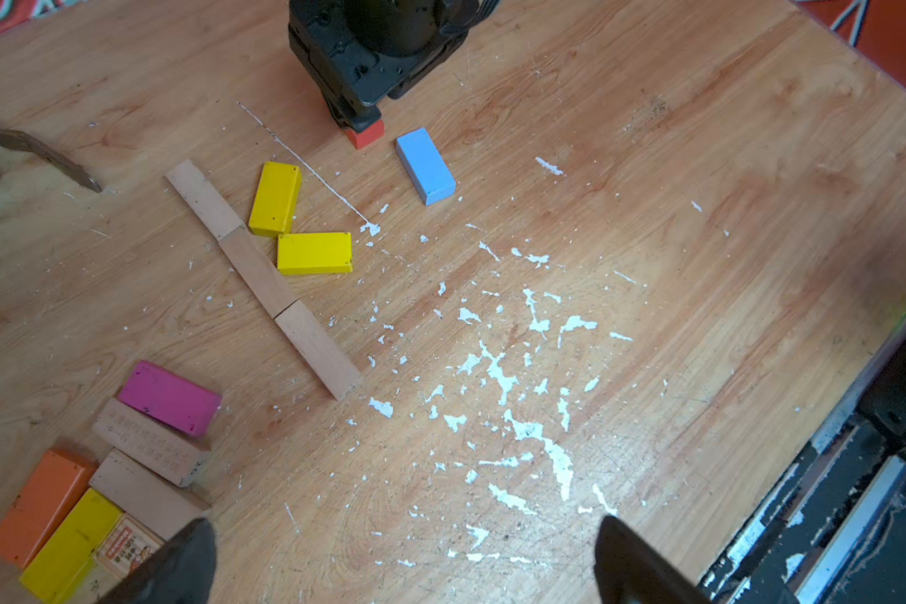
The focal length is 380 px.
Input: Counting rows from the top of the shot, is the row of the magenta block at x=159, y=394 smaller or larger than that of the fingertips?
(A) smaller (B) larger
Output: A
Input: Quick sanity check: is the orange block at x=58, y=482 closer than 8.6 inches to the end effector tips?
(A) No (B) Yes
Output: A
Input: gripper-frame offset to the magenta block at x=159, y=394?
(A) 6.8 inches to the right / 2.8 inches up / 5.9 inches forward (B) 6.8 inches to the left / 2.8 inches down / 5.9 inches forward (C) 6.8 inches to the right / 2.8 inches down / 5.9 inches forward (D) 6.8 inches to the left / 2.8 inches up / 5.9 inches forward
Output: B
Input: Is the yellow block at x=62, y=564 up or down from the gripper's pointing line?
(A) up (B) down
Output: B
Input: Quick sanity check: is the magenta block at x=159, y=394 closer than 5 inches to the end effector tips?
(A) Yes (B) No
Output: B
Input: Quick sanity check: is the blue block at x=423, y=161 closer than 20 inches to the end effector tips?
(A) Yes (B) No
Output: A
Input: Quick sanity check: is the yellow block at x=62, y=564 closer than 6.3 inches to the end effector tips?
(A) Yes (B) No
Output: B
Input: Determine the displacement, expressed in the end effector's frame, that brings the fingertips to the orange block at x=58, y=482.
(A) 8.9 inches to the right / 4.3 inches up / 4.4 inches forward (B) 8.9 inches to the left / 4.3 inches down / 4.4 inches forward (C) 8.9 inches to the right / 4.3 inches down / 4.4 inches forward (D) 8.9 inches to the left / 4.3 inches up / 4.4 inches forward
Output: B
